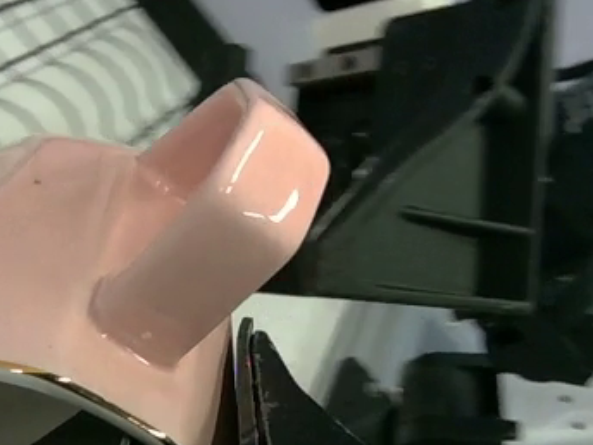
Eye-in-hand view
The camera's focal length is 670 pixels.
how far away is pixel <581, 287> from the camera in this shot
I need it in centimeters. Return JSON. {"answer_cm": 30.4}
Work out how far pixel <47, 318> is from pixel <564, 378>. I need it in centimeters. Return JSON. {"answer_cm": 29.6}
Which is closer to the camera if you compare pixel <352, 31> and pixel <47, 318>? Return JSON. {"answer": "pixel <47, 318>"}
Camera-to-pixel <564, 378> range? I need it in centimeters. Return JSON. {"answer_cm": 32.7}
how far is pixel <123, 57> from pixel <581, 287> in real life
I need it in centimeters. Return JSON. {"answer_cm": 39.9}
